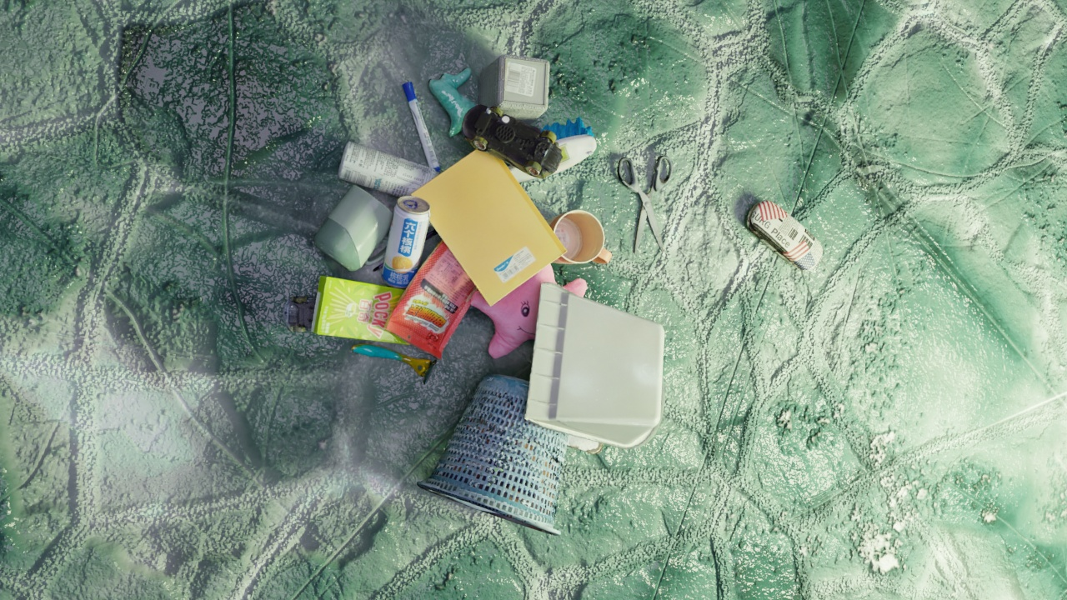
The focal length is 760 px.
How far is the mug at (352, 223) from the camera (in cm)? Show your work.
Edge pixels: (377, 198), (332, 258)
Physical span across the line of sight ≈ 11.2 cm
Apparent span = √((377 − 332)² + (258 − 198)²) = 75 px
Distance from the camera = focal length × physical span / apparent span = 760 × 11.2 / 75 = 113.5 cm
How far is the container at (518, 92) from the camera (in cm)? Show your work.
Edge pixels: (478, 88), (548, 88)
Physical span across the line of sight ≈ 10.9 cm
Apparent span = 548 − 478 = 70 px
Distance from the camera = focal length × physical span / apparent span = 760 × 10.9 / 70 = 118.3 cm
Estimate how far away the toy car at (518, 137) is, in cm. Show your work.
Edge pixels: (464, 118), (560, 163)
Physical span across the line of sight ≈ 15.8 cm
Apparent span = √((560 − 464)² + (163 − 118)²) = 106 px
Distance from the camera = focal length × physical span / apparent span = 760 × 15.8 / 106 = 113.3 cm
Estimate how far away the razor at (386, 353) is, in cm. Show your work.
Edge pixels: (351, 350), (432, 369)
Physical span across the line of sight ≈ 12.8 cm
Apparent span = √((432 − 351)² + (369 − 350)²) = 83 px
Distance from the camera = focal length × physical span / apparent span = 760 × 12.8 / 83 = 117.2 cm
